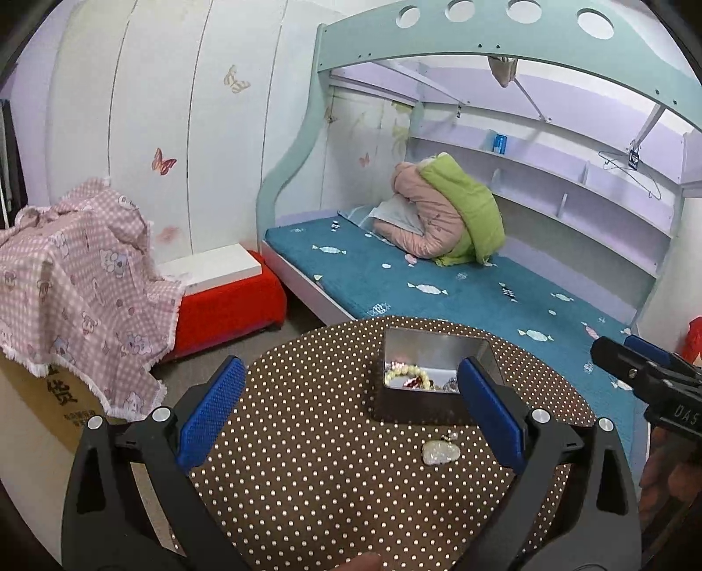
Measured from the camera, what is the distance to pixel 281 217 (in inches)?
57.64

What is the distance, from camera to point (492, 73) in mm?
596

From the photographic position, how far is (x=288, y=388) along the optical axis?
304 millimetres

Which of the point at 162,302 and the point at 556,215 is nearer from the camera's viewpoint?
the point at 162,302

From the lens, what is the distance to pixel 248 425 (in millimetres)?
249

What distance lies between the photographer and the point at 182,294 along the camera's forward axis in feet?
3.118

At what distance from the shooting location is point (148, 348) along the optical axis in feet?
2.514

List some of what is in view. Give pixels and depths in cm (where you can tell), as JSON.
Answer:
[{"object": "round brown polka-dot table", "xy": [316, 465], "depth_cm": 22.3}, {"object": "pink-cloth-covered box", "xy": [74, 272]}, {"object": "red bench", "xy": [223, 303], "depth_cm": 107.9}, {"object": "metal tin", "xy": [432, 349], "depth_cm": 33.3}, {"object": "pale jade pendant", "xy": [441, 452], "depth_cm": 23.6}, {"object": "pale bead bracelet", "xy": [406, 370]}]

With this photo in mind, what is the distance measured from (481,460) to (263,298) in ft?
3.737

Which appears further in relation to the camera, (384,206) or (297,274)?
(384,206)

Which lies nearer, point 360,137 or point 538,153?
point 538,153

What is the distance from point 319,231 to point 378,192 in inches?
25.60

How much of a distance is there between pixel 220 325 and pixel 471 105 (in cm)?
196.8

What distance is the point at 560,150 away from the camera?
1.056 m

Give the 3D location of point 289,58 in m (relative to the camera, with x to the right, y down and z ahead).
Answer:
(-0.316, -1.157, 1.001)

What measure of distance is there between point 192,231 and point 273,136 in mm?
636

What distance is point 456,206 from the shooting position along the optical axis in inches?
47.80

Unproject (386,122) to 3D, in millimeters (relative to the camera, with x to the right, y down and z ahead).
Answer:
(243, -1092, 1592)
